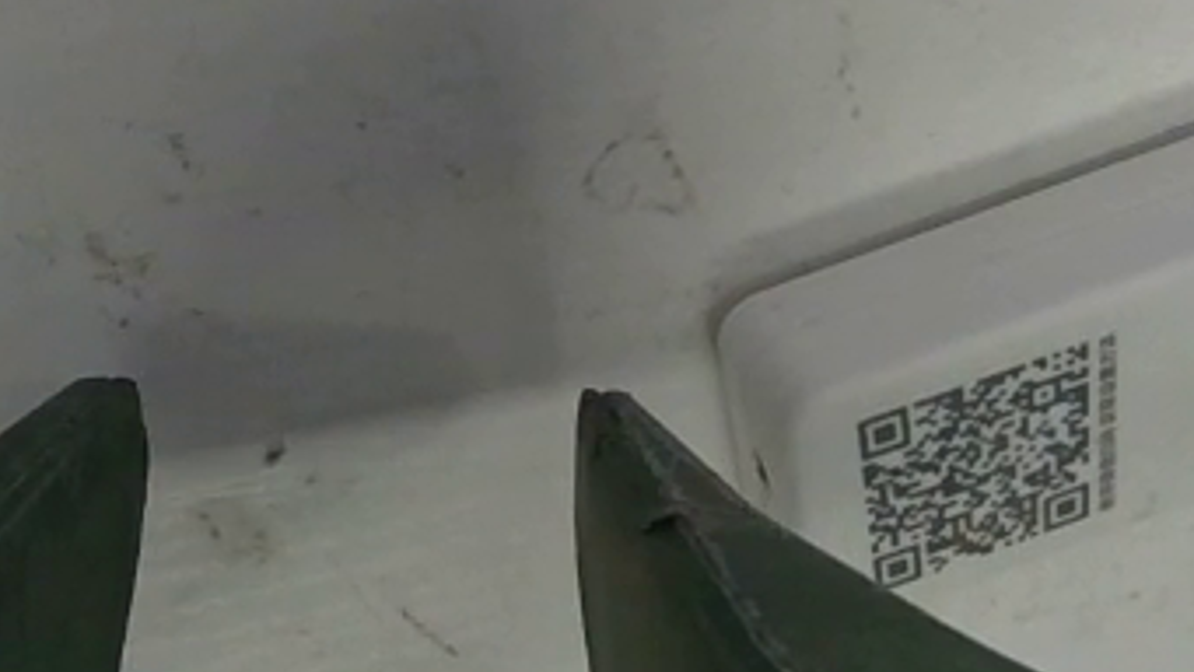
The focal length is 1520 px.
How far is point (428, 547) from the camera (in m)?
0.176
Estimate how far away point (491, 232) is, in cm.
15.5
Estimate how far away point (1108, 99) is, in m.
0.163
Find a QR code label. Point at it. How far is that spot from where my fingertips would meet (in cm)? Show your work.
Where the fingertips would meet: at (356, 412), depth ≈ 14.9 cm
QR code label: at (989, 463), depth ≈ 15.7 cm
Ahead = object depth − fingertip depth = 15.7 − 14.9 = 0.8 cm
Right of the fingertips ≈ 6.5 cm
Down from the fingertips ≈ 0.6 cm
Straight-line distance = √(ahead² + right² + down²) = √(0.8² + 6.5² + 0.6²) = 6.6 cm
